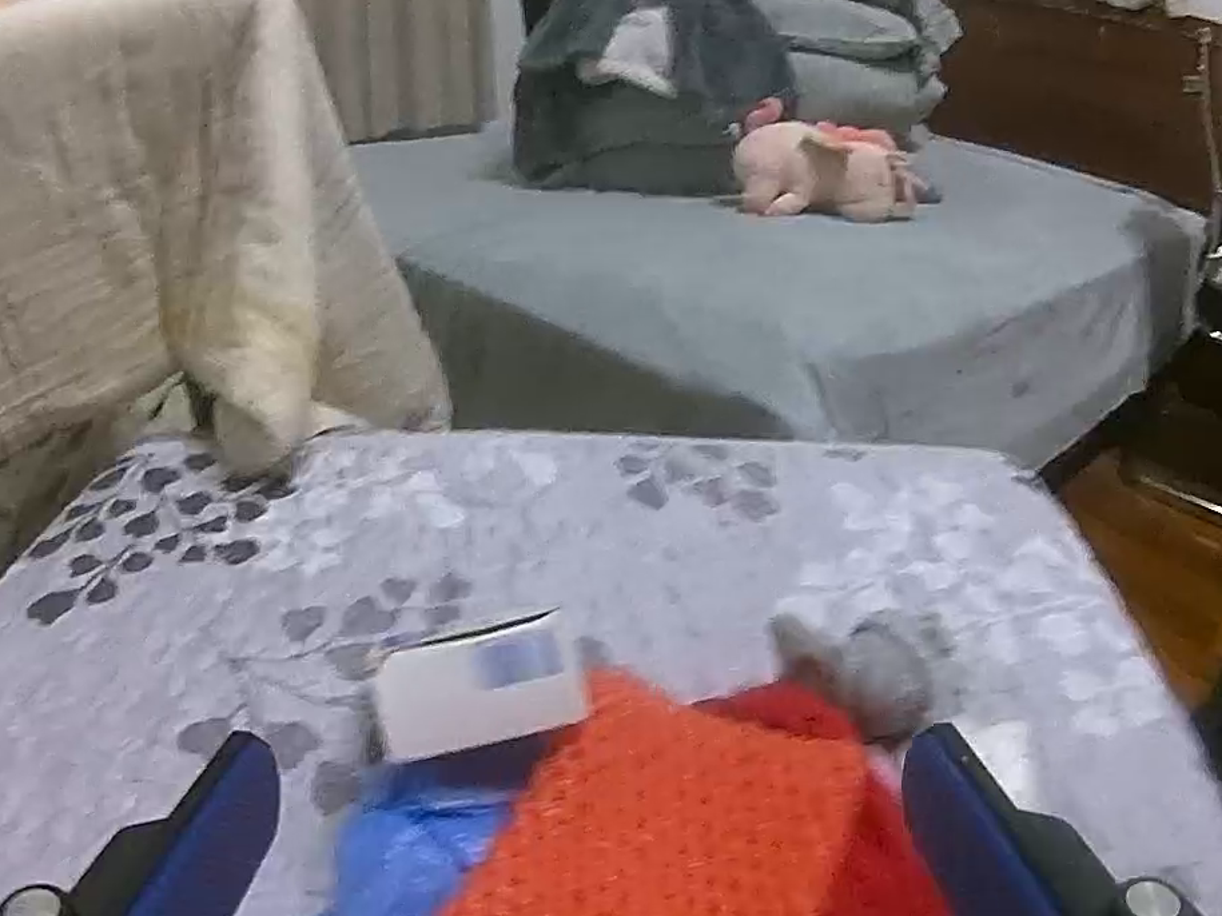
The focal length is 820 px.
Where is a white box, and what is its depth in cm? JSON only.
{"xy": [480, 684], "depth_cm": 20.7}
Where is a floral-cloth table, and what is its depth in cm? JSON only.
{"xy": [660, 514], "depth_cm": 40.8}
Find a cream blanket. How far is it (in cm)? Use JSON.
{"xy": [56, 235], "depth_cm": 38.6}
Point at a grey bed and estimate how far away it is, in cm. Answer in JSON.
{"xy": [793, 290], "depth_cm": 83.7}
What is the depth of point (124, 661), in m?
0.311
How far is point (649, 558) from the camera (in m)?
0.380
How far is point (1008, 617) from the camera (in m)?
0.332
